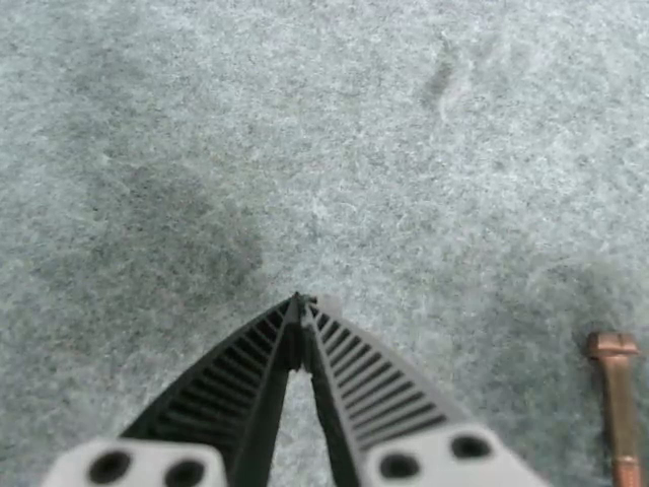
Can you see whether pixel (499, 418) or pixel (141, 91) is farther from the camera? Format: JSON
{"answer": "pixel (141, 91)"}
How far is it from pixel (335, 68) over to pixel (355, 259) (cm)? Format: JSON
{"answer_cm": 9.5}
how far between pixel (210, 77) and pixel (253, 185)
(Unit: cm) Format: JSON
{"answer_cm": 5.7}
Determine whether pixel (565, 113) is positioned farther from the camera than pixel (253, 185). Format: JSON
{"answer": true}
